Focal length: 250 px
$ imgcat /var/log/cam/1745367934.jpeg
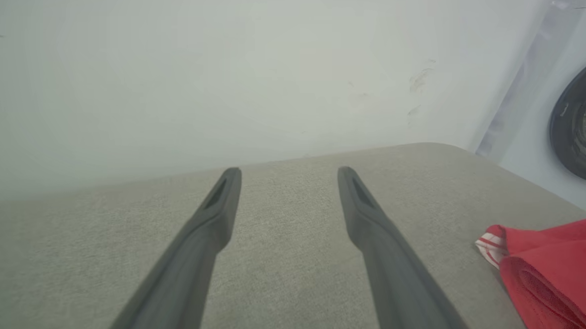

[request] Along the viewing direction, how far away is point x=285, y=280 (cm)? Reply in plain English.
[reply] It's 21.5cm away.
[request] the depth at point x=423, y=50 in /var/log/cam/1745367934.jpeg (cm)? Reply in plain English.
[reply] 61.1cm.
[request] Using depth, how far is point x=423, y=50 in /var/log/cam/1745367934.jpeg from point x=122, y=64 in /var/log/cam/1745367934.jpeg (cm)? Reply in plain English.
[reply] Roughly 66.1cm.
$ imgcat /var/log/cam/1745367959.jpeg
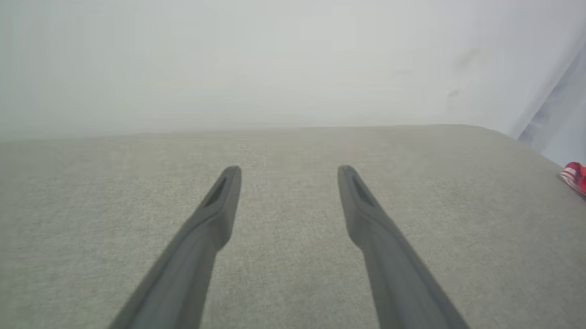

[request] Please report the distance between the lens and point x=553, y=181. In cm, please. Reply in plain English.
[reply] I'd say 35.9cm.
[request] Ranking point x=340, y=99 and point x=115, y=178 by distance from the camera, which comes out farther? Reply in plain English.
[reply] Point x=340, y=99 lies farther out.
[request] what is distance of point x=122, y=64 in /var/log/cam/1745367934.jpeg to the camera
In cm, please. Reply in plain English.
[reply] It's 37.8cm away.
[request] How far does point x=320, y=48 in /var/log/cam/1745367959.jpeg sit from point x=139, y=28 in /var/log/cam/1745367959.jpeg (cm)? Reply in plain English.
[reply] Around 32.1cm.
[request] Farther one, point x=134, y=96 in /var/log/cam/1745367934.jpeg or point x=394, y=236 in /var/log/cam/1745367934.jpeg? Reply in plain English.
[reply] That would be point x=134, y=96 in /var/log/cam/1745367934.jpeg.
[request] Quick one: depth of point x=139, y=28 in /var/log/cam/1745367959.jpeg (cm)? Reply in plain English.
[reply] Close to 38.9cm.
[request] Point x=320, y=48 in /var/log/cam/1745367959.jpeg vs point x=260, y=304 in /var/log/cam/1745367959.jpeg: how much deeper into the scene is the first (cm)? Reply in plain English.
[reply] Roughly 32.4cm.
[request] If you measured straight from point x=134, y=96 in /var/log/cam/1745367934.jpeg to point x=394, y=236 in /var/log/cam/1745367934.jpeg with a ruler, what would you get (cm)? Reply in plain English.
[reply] Looks like 46.5cm.
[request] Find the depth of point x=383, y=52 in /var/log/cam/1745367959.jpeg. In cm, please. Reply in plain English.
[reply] Around 53.9cm.
